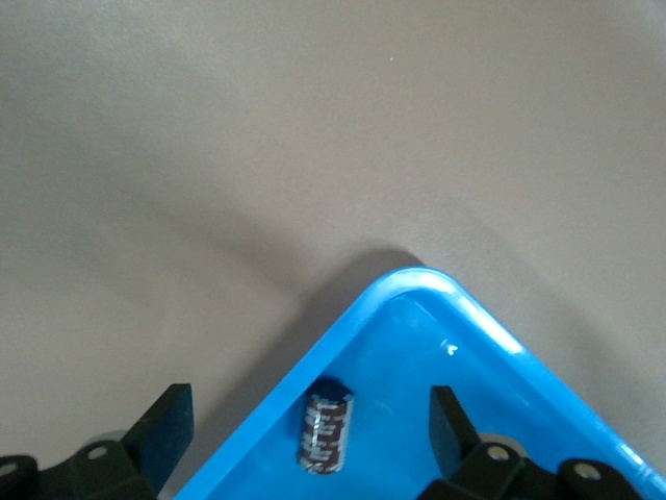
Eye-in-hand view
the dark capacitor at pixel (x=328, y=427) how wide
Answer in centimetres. 2.7 centimetres
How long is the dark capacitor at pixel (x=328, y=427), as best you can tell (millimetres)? 54 millimetres
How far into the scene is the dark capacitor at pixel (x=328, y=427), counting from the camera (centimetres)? 23.0 centimetres
